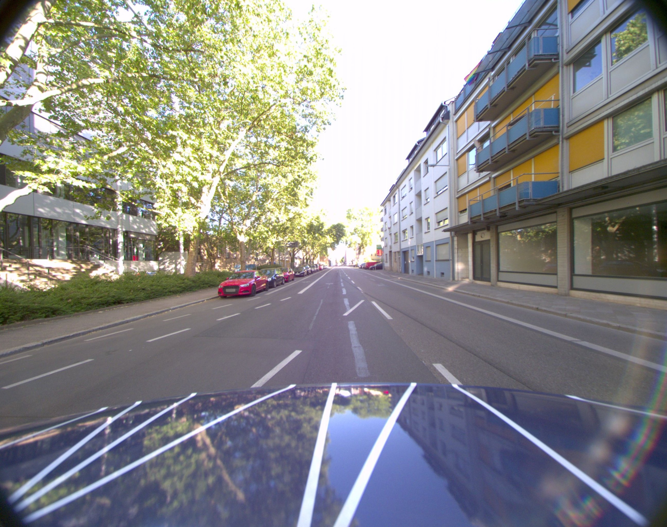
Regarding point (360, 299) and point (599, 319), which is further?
point (360, 299)

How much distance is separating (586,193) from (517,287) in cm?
544

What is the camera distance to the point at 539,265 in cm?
1277

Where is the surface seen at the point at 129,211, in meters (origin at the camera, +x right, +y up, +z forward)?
(-21.54, 5.76, 24.55)

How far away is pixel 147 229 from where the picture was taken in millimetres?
26477

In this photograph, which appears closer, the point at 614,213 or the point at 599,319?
the point at 599,319

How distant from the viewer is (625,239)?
41.4ft

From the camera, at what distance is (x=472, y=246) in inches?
592

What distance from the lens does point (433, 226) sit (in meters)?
21.0

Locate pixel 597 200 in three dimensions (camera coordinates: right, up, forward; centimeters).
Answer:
(866, 216, 774)

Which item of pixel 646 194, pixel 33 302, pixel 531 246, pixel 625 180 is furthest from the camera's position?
pixel 531 246

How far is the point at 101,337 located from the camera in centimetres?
631

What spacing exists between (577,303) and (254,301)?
1282cm

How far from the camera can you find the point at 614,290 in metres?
7.46

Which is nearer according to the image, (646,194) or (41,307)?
(646,194)

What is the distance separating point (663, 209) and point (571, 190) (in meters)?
2.51

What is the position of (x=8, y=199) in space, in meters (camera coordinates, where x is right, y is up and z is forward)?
(-9.39, 1.92, 6.74)

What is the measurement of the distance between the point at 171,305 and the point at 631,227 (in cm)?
2386

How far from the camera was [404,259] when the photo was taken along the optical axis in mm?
32035

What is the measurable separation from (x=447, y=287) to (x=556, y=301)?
243 inches

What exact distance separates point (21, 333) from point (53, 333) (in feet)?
2.49

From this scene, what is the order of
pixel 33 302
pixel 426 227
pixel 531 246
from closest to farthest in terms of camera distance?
pixel 33 302 → pixel 531 246 → pixel 426 227

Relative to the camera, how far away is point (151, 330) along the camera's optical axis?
679cm
